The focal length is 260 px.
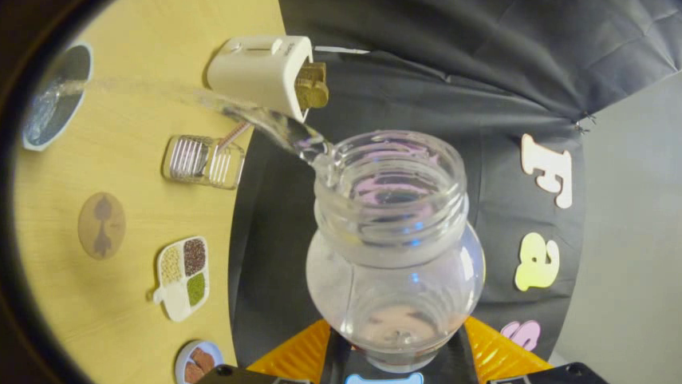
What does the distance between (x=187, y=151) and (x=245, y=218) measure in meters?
0.447

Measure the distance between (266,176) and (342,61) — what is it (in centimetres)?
60.1

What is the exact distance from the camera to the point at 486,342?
0.271ft

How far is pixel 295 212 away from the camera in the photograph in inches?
30.13

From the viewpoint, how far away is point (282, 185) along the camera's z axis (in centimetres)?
79.1

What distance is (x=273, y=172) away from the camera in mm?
802

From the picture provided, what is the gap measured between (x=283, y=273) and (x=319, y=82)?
0.565m

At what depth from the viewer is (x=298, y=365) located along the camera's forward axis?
8.3 centimetres

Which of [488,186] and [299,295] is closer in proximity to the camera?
[299,295]

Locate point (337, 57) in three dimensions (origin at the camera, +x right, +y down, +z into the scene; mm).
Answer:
(-47, -626, 938)

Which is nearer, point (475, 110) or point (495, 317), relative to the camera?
point (495, 317)

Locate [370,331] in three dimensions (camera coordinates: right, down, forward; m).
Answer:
(0.008, 0.057, 0.081)

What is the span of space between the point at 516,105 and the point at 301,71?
0.952 metres

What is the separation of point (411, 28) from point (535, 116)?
706 millimetres

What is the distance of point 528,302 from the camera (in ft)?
2.263

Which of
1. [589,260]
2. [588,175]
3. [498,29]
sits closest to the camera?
[498,29]

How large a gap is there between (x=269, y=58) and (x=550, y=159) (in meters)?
1.115

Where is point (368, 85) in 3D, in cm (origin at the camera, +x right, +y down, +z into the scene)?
(8.0, -46.1, 90.8)

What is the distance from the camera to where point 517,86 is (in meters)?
0.844

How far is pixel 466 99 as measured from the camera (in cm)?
90.1

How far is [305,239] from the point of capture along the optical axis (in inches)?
29.16

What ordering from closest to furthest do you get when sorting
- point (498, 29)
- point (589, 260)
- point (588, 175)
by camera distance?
point (498, 29)
point (589, 260)
point (588, 175)
